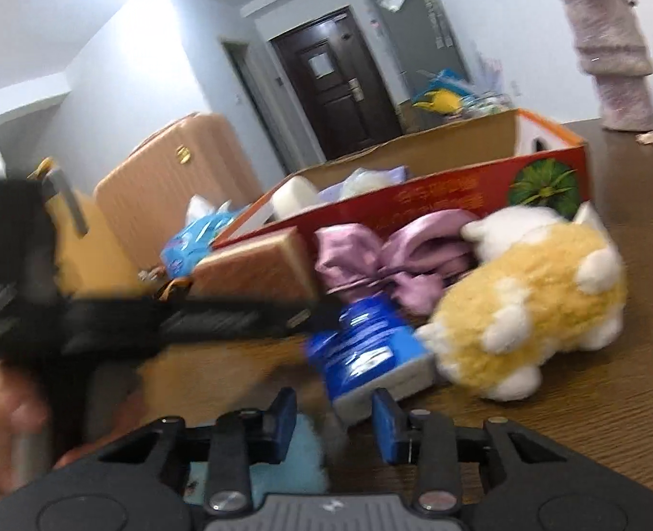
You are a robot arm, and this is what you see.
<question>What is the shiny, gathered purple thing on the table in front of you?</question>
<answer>A satin scrunchie</answer>
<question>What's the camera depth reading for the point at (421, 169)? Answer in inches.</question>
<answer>The estimated depth of the point at (421, 169) from the camera is 17.6 inches.</answer>
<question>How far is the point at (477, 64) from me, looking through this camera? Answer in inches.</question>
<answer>In this image, the depth of the point at (477, 64) is roughly 79.5 inches.</answer>
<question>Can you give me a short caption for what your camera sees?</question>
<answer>A gripper hovers over a cluttered wooden table holding a plush toy, a scrunchie, bags and an open cardboard box.</answer>
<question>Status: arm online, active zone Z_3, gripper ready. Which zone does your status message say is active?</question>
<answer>The active zone is Z_3.</answer>
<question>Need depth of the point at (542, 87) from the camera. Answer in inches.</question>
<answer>In this image, the depth of the point at (542, 87) is roughly 45.3 inches.</answer>
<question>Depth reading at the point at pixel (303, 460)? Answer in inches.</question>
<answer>In camera coordinates, the point at pixel (303, 460) has a depth of 5.1 inches.</answer>
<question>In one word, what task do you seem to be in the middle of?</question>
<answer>Tidying</answer>
